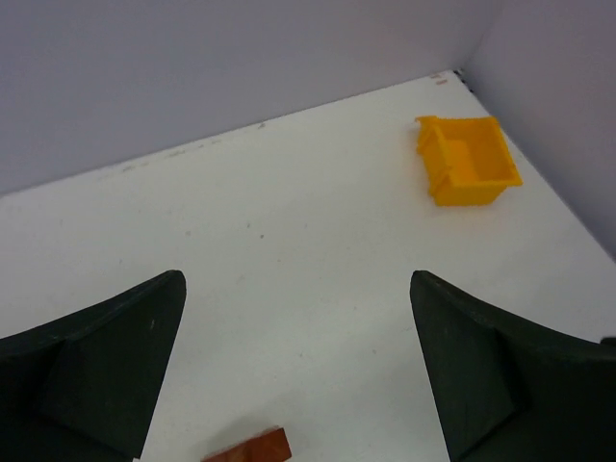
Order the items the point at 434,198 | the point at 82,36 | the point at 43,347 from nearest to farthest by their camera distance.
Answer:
the point at 43,347, the point at 82,36, the point at 434,198

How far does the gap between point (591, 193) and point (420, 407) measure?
0.518m

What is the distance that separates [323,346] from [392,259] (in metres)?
0.179

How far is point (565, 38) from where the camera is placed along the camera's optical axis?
643 mm

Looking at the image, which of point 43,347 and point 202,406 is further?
point 202,406

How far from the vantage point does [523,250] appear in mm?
644

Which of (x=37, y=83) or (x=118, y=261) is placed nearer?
(x=37, y=83)

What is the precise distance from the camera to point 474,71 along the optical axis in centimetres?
83.1

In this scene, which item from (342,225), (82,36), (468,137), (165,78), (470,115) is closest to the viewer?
(82,36)

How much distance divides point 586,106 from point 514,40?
0.193m

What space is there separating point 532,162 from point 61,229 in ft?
2.829

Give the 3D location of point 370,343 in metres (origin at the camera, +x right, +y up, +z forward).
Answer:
(0.080, -0.155, 0.533)

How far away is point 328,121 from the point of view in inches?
27.92

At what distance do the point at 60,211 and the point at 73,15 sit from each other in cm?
28.0

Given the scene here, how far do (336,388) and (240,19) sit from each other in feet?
1.663

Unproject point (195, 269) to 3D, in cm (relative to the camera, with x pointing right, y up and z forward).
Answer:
(-17.2, -5.2, 54.4)

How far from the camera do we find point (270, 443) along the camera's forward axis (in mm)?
416

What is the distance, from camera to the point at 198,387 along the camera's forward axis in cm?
47.6

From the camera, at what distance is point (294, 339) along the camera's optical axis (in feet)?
1.711

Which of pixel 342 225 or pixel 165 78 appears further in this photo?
pixel 342 225

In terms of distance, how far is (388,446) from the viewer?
47.5 cm

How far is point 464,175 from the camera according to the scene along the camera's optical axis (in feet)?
2.298

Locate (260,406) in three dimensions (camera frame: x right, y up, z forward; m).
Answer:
(-0.069, -0.220, 0.476)
